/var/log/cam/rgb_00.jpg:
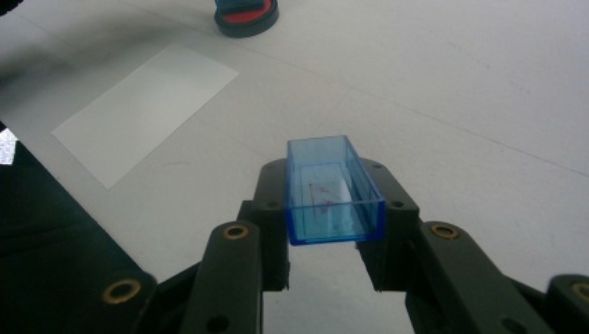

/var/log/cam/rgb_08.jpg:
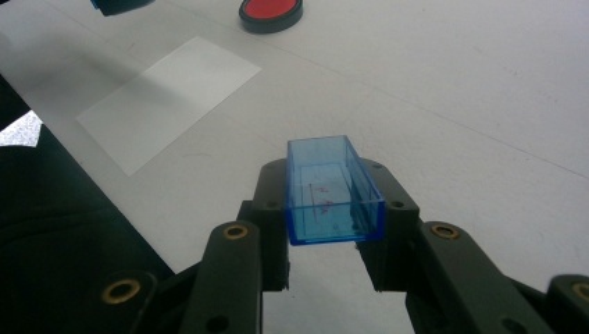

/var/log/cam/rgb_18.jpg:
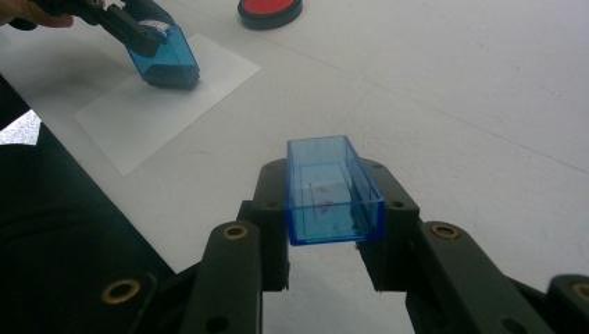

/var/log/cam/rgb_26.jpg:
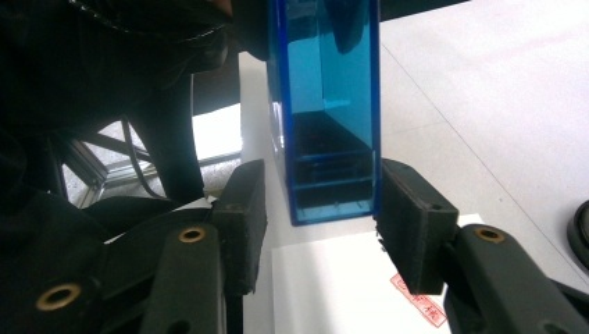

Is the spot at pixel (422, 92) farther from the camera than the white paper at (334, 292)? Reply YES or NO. YES
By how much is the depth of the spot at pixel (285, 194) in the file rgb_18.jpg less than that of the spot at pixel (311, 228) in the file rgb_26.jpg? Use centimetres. 14.1 centimetres
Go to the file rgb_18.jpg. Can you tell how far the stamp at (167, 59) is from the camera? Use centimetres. 24.8 centimetres
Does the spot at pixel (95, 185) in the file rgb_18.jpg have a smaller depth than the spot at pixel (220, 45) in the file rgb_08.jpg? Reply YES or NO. YES
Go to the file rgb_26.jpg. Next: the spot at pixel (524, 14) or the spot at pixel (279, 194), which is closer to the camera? the spot at pixel (279, 194)
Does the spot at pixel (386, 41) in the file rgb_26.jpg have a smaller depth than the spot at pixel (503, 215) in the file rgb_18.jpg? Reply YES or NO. NO
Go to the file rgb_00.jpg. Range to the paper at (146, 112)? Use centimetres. 27.0 centimetres
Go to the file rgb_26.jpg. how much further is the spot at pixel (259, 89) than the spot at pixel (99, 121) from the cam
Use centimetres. 6.0 centimetres
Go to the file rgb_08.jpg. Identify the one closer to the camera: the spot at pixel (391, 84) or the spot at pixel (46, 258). the spot at pixel (46, 258)
